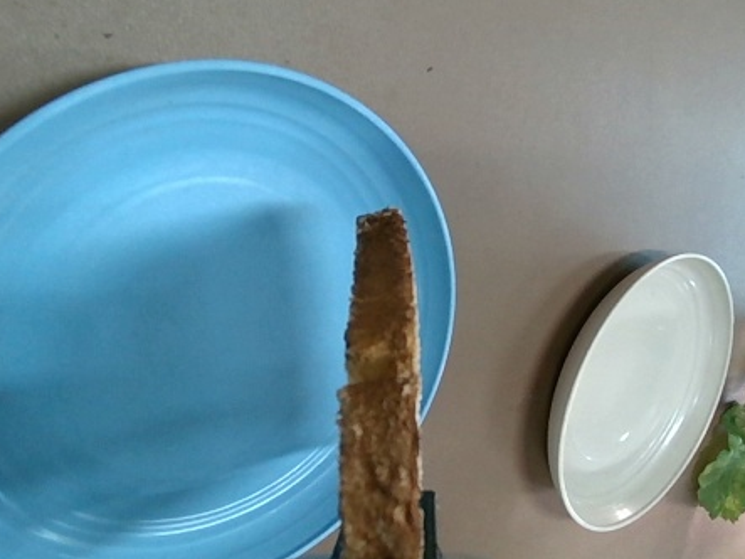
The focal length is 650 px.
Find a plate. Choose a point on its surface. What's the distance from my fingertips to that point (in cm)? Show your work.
Where the fingertips would meet: pixel (395, 529), depth ≈ 16.4 cm
Plate: pixel (638, 393), depth ≈ 47.5 cm
Ahead = object depth − fingertip depth = 47.5 − 16.4 = 31.1 cm
Right of the fingertips ≈ 15.8 cm
Down from the fingertips ≈ 1.8 cm
Distance = √(ahead² + right² + down²) = √(31.1² + 15.8² + 1.8²) = 34.9 cm
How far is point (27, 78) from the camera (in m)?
0.20
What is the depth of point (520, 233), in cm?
35.5
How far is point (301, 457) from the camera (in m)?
0.29
